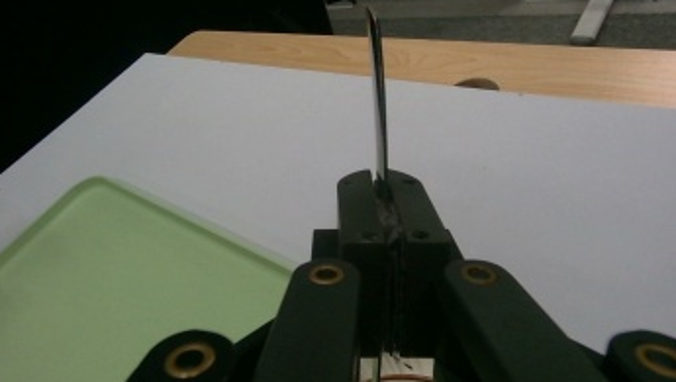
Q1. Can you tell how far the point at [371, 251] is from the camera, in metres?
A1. approx. 0.080 metres

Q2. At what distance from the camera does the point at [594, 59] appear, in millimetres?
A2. approx. 389 millimetres

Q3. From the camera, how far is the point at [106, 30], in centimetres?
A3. approx. 101.7 centimetres

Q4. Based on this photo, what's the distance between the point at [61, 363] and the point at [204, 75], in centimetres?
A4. approx. 37.8 centimetres

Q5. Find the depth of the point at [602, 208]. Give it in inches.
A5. approx. 10.8 inches

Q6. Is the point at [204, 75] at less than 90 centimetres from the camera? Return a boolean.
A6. true

